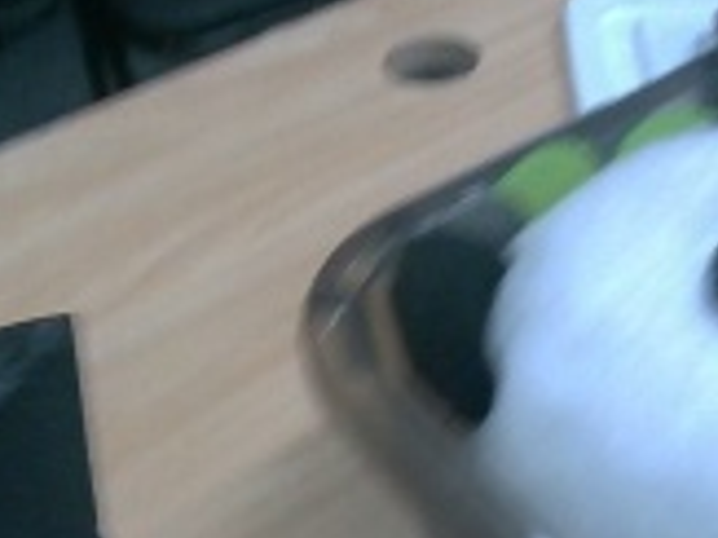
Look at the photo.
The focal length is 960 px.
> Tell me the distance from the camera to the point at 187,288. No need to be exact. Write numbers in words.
Thirty-eight centimetres
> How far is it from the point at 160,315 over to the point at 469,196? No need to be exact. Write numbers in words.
Twenty-one centimetres
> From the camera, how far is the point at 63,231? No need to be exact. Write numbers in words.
Forty-two centimetres
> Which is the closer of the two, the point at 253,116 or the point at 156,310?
The point at 156,310
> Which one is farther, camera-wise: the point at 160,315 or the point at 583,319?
The point at 160,315
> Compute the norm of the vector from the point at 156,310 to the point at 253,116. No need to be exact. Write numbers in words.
Fourteen centimetres
